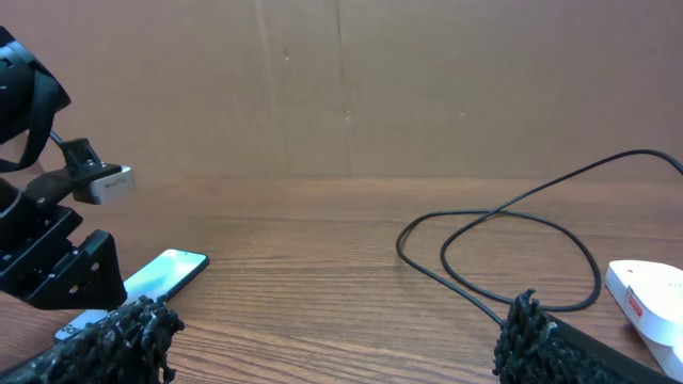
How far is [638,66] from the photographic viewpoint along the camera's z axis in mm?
476

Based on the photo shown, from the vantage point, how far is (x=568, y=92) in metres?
0.510

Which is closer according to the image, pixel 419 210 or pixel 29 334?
pixel 29 334

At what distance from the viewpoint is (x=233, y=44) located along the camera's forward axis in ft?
2.004

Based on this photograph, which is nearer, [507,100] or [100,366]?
[100,366]

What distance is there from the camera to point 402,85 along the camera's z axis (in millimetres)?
568

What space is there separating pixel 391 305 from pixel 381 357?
2.44 inches

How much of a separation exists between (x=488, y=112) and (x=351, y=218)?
0.277 metres

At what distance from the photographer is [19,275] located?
0.802 feet

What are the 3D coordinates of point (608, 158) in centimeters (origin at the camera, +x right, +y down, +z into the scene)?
(42.0, -5.0, 53.3)

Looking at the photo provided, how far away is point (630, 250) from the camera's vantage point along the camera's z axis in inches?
15.28

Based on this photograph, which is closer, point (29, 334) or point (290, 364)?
point (290, 364)

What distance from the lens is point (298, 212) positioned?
21.67 inches

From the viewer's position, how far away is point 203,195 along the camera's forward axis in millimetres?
653

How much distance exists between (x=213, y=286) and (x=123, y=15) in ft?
1.831

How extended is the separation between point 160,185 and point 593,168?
80.3 cm

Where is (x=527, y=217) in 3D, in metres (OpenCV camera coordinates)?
(0.258, 0.036, 0.469)

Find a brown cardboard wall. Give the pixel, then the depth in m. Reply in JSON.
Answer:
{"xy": [342, 86], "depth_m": 0.595}
